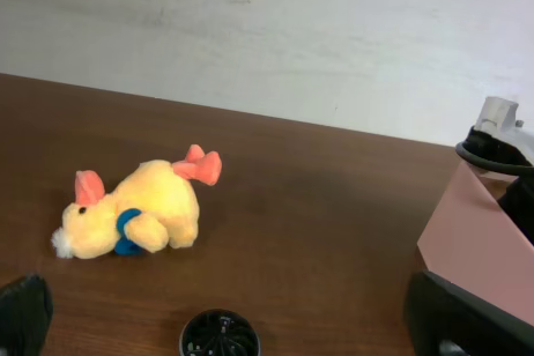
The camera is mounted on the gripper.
Decreasing the gripper's distance from the yellow plush toy requires a lateral move to the left.
Since the black disc won't move, the yellow plush toy must go to the right in the image to meet it.
the on-screen vertical direction for getting the yellow plush toy to the black disc is down
